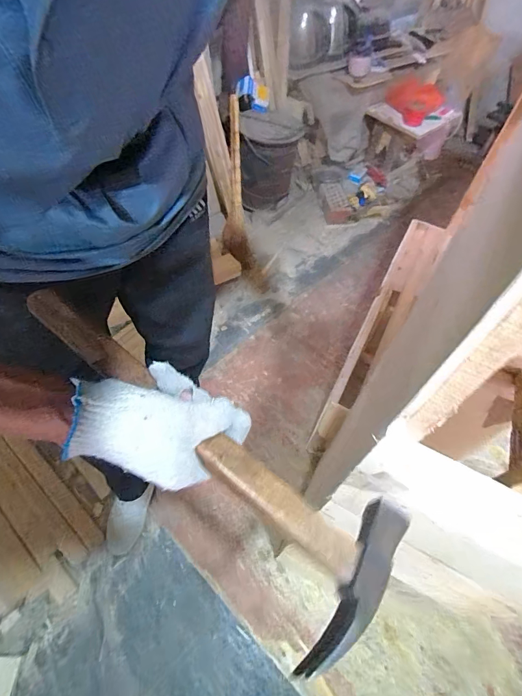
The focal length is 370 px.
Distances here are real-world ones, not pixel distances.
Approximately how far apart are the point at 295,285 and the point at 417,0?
6.230 feet

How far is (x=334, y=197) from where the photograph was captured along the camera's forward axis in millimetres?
1824

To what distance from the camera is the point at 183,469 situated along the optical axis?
295 mm

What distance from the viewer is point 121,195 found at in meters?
0.39

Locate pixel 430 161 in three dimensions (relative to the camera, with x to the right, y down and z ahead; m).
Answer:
(0.998, -1.097, 2.163)

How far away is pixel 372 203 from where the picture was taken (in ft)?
6.08

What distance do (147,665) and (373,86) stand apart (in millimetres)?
2319

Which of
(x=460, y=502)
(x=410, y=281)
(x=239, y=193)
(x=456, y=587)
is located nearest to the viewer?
(x=460, y=502)

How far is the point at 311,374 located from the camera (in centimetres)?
133.2

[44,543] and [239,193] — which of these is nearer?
[44,543]

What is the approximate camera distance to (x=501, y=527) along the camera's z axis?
12.84 inches

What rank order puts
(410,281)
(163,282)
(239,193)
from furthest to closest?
(239,193) > (410,281) > (163,282)

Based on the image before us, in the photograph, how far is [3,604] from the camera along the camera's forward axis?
922 mm

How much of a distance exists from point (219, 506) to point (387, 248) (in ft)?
4.41

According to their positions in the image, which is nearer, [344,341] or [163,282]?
[163,282]

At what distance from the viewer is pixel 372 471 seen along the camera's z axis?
1.183ft

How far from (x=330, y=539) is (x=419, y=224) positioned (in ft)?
4.25

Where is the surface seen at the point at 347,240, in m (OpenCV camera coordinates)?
(0.420, -0.521, 1.785)

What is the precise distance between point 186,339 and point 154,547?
0.63 meters

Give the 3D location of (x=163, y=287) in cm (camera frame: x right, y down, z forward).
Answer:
(-19.4, -12.0, 73.0)

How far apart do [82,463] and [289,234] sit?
4.309 feet

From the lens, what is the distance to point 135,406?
278mm
